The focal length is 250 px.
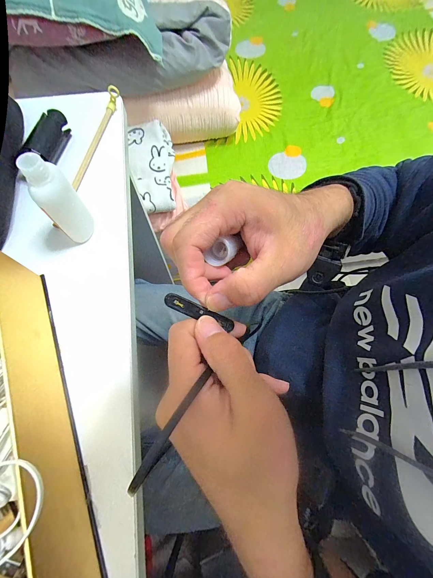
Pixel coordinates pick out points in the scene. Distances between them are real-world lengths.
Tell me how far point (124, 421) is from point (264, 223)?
0.604 ft

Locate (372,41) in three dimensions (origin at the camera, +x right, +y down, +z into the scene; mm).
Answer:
(595, -944, 943)

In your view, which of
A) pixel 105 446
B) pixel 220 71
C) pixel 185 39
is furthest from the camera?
pixel 220 71

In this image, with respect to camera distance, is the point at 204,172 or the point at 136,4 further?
the point at 204,172

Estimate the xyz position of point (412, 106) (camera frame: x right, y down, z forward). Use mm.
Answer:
(671, -623, 847)

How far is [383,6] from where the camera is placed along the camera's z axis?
1056 millimetres

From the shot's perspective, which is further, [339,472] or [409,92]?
[409,92]

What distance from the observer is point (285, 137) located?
775 millimetres

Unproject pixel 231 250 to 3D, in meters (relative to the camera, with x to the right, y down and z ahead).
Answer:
(0.011, -0.026, 0.171)

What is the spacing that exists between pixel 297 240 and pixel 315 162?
735 mm

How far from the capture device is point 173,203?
625mm

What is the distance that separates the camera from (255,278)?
0.147 m

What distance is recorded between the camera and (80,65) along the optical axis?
54.0 centimetres

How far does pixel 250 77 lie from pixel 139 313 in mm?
950

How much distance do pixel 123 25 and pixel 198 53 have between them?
17.7cm

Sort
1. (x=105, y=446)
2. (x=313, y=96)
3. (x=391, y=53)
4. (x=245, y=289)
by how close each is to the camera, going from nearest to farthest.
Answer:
(x=245, y=289), (x=105, y=446), (x=313, y=96), (x=391, y=53)

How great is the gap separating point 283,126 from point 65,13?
603mm

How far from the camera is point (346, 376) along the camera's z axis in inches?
11.64

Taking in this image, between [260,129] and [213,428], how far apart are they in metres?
0.914

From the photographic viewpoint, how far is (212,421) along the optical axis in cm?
13.1

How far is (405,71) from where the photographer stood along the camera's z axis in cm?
91.2

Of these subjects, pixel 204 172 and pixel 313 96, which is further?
pixel 313 96

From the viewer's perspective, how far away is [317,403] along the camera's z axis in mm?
329
